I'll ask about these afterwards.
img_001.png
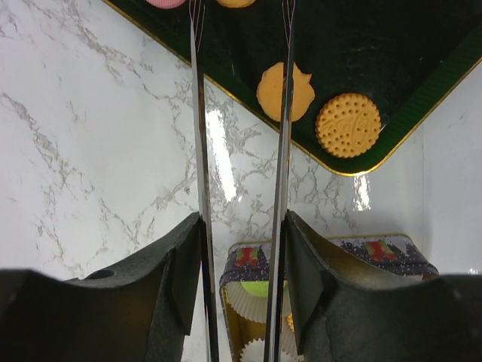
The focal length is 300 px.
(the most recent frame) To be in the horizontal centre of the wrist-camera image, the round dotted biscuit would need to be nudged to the left.
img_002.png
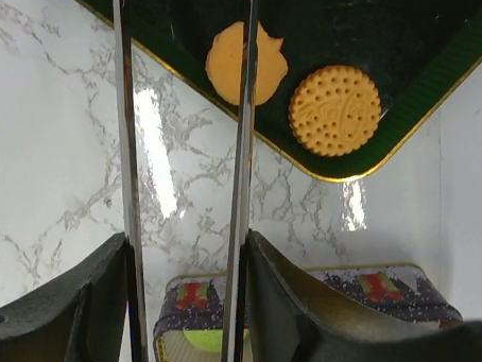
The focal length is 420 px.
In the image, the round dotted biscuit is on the right.
